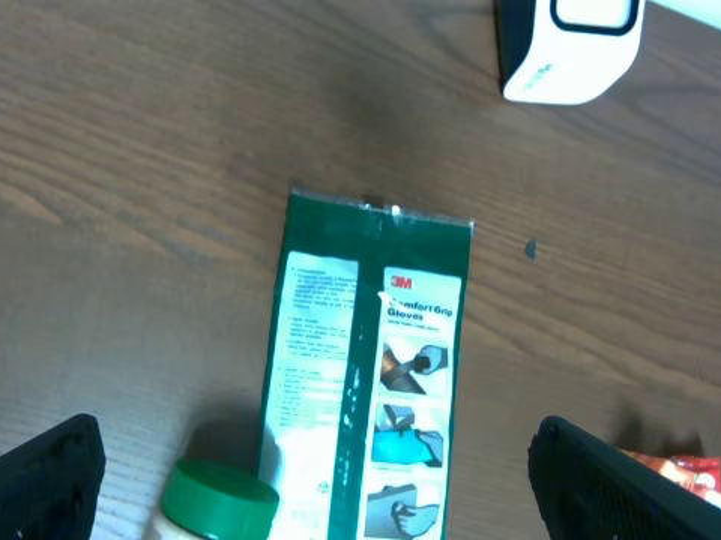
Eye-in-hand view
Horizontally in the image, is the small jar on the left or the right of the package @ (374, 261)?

Left.

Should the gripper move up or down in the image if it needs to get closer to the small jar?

Down.

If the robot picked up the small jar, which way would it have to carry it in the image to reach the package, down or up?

Up.

